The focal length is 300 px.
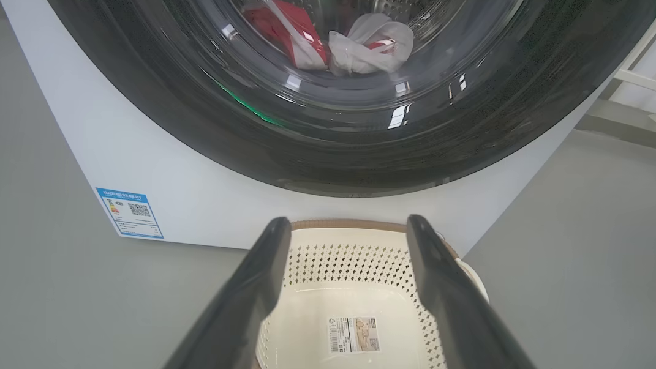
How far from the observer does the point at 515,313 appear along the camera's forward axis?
52.4cm

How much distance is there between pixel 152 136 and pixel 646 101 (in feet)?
5.203

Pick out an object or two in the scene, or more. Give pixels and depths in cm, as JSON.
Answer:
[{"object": "clothes", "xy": [290, 26], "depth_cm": 34.8}]

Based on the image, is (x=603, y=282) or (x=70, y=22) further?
(x=603, y=282)

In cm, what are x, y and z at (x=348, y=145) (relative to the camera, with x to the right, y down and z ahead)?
(2.3, -4.2, 32.4)

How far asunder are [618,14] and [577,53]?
38 millimetres

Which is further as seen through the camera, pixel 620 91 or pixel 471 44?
pixel 620 91

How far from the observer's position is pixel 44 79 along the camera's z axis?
1.046ft

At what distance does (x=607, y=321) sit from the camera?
0.533 metres

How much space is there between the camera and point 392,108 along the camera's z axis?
1.065ft

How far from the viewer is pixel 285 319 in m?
0.463

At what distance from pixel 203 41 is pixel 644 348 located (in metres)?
0.865

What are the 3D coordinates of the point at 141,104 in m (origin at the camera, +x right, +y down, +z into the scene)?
(-0.182, -0.078, 0.300)

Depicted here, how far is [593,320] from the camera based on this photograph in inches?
20.91

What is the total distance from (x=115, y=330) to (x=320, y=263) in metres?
0.304

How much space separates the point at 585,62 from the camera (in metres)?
0.233

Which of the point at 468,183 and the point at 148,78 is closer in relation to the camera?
the point at 148,78

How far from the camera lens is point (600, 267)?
2.039 ft
